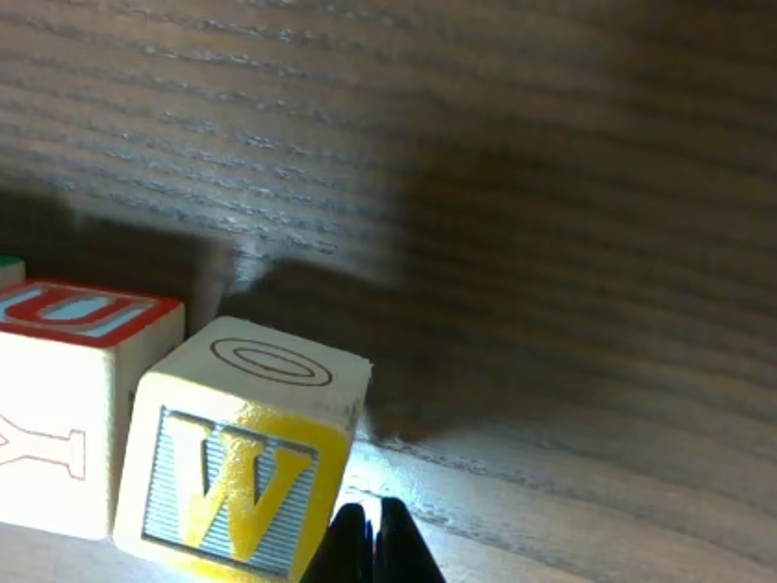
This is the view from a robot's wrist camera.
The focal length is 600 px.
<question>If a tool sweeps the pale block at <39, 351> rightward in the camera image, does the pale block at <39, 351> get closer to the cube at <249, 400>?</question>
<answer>yes</answer>
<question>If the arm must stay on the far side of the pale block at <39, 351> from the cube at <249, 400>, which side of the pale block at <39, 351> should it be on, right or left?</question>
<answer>left</answer>
